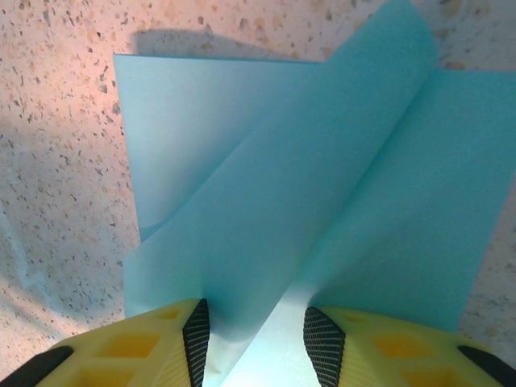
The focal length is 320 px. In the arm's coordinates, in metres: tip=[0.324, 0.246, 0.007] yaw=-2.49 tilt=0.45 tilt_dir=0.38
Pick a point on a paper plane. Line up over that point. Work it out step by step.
Paper plane: pixel (266, 201)
Spot straight below the gripper: (264, 312)
Offset right in the image ≈ 0.001 m
Offset up in the image ≈ 0.037 m
Image right, in the arm's axes = (cos(yaw), sin(yaw)) = (cos(-2.49), sin(-2.49)) = (-0.795, -0.606)
Image up, in the arm's axes = (-sin(yaw), cos(yaw)) = (0.606, -0.795)
Move = offset right × image right + offset up × image up = 0.001 × (-0.795, -0.606) + 0.037 × (0.606, -0.795) = (0.022, -0.030) m
Target = tip + move = (0.324, 0.246) + (0.022, -0.030) = (0.346, 0.216) m
Length of the move = √(0.022² + (-0.030)²) = 0.037 m
Lined up to begin with (within 0.02 m)? 0.037 ≥ 0.02, so no
